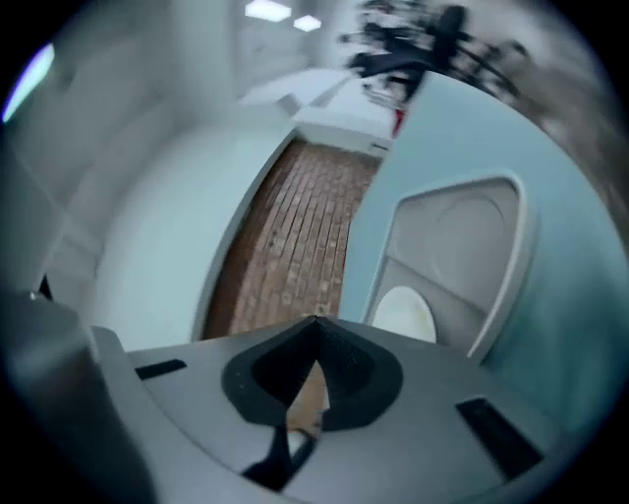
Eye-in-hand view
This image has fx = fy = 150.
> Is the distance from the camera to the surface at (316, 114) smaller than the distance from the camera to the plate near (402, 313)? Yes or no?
No
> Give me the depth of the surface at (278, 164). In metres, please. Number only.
1.152
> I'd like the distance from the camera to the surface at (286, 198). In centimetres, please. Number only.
100.9
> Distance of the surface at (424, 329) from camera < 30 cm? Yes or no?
Yes
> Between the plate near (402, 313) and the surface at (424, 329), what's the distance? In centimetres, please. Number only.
5.0
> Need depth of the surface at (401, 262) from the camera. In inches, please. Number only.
8.9
